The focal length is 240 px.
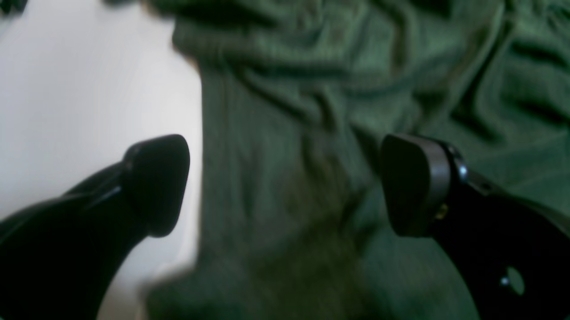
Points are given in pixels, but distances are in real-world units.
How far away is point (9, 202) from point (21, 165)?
2.3 centimetres

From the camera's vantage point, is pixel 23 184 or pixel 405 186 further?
pixel 23 184

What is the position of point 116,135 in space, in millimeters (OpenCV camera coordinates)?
(-108, -17, 150)

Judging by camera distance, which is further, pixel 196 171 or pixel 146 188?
pixel 196 171

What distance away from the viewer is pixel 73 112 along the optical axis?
6.15 inches

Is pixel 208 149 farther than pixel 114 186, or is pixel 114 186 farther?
pixel 208 149

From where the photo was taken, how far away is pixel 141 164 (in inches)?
2.71

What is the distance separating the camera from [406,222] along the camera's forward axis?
76 mm

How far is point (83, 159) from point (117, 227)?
0.12m

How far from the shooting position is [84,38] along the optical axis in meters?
0.18

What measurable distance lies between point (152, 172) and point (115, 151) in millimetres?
98

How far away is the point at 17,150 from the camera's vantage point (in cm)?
14.9

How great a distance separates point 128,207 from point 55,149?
0.13m

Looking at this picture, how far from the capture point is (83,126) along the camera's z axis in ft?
0.50

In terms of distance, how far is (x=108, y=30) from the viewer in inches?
7.01

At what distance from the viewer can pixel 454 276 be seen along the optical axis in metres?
0.12

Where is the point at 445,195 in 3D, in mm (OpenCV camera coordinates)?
(44, 9, 68)

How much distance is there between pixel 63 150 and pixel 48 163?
12 mm

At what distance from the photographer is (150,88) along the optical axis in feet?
0.52

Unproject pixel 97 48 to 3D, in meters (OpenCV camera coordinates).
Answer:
(-0.139, -0.083, 0.173)

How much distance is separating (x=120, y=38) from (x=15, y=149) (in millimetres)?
100
